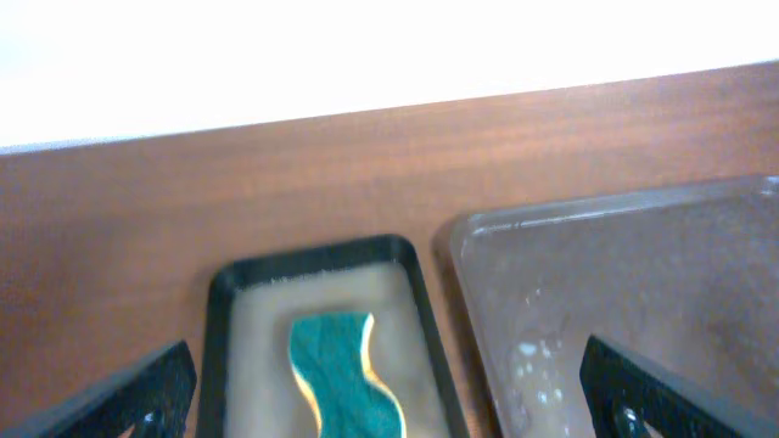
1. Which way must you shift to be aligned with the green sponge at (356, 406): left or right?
left
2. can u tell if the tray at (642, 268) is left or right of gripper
right
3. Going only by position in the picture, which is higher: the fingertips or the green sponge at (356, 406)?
the fingertips
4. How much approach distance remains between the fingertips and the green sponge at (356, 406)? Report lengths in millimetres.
128 mm
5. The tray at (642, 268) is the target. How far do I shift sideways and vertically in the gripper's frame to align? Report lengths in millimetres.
251 mm to the right; 143 mm down
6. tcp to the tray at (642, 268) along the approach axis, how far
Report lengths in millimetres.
260 mm
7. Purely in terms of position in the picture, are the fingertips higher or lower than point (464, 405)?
higher
